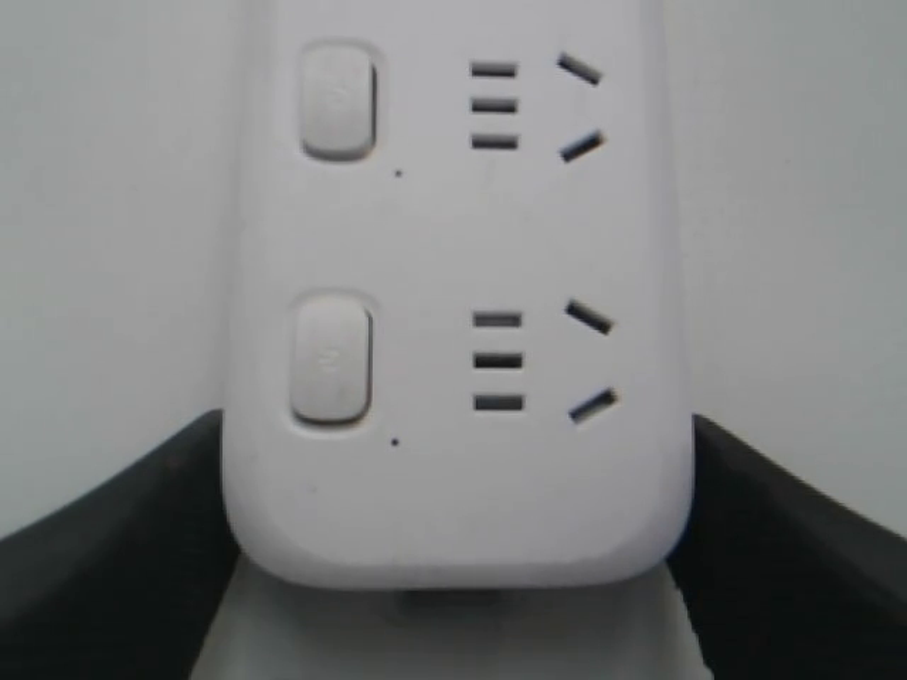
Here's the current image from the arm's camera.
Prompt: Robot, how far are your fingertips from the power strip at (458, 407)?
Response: ~32 mm

